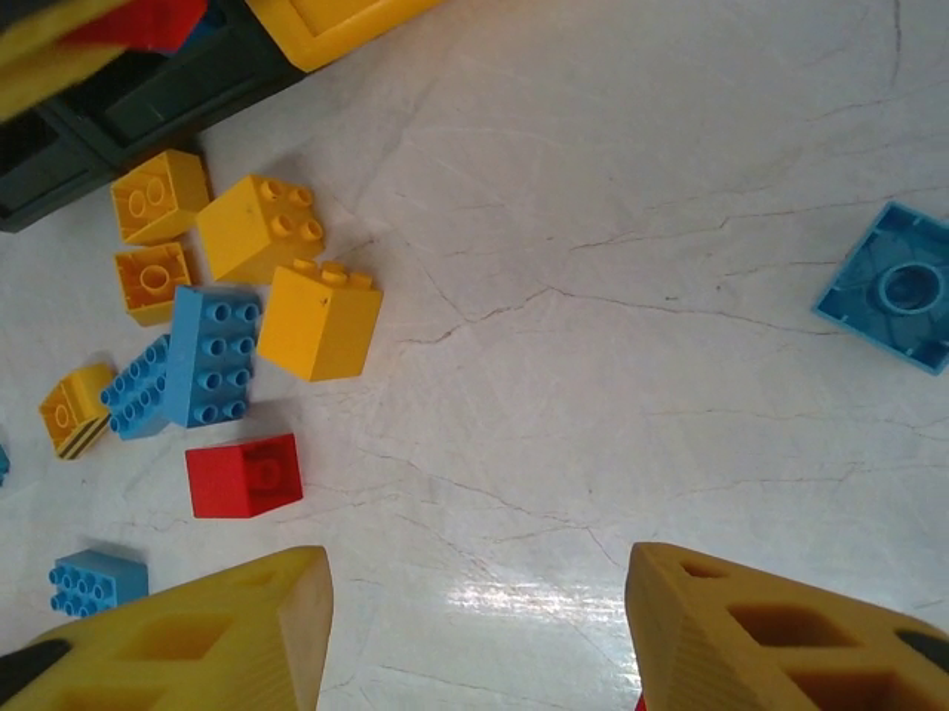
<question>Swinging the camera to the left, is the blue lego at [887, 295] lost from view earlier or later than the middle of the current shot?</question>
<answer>Earlier.</answer>
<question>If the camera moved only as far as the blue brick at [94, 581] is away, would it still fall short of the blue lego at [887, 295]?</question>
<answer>No.</answer>
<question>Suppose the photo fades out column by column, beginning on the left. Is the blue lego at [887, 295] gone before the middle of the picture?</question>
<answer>No.</answer>
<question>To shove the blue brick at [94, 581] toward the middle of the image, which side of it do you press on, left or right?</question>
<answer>Left.</answer>
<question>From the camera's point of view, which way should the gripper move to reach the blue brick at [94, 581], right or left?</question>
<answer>Left.</answer>
